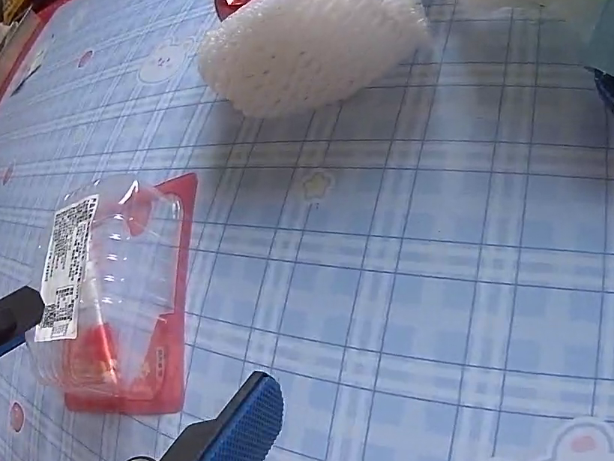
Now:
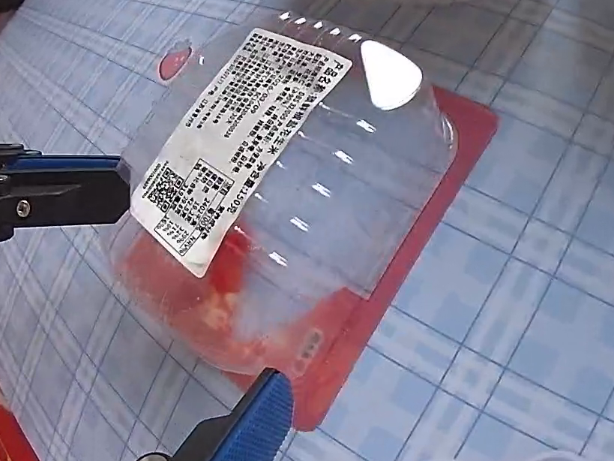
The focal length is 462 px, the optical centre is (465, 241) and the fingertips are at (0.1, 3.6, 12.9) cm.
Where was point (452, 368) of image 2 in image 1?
[464, 386]
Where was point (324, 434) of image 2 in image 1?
out of view
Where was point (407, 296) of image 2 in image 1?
[408, 344]
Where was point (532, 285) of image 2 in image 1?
[502, 298]
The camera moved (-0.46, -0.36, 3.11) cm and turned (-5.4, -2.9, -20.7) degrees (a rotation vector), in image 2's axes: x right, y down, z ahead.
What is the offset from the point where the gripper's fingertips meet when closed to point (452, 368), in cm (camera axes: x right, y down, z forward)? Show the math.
In image 1: (464, 386)
Lens distortion: small
Corrected for the turn = (464, 386) rotated by (5.4, 2.9, 20.7) degrees = (444, 335)
Parallax in y = 335 - 368 = -33 px
Pixels from centre = 335 - 241 = 94 px
Depth = (focal length * move down - pixels from centre * move ahead) / parallax = (462 * (-0.36) - 94 * 3.11) / (-33) = (-166.32 - 292.34) / (-33) = -458.66 / (-33) = 13.9 cm
Right of the camera = (x - centre x) * depth / focal length = (452 - 465) * 13.9 / 462 = -0.4 cm
Down from the camera = (y - centre y) * depth / focal length = (368 - 241) * 13.9 / 462 = 3.8 cm
From the fingertips = (right, down, depth) - fingertips = (-0.4, 3.8, 13.9) - (0.1, 3.6, 12.9) = (-0.5, 0.2, 1.0) cm
Between the fingers? maybe
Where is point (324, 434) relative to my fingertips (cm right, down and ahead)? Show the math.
In image 1: out of view, so can't triangulate
Depth by eye ≈ 14.4 cm
Right of the camera ≈ -4.8 cm
Down from the camera ≈ 6.6 cm
From the fingertips = (right, down, depth) - fingertips = (-4.8, 6.6, 14.4) - (0.1, 3.6, 12.9) = (-4.9, 3.0, 1.5) cm
Between the fingers? no
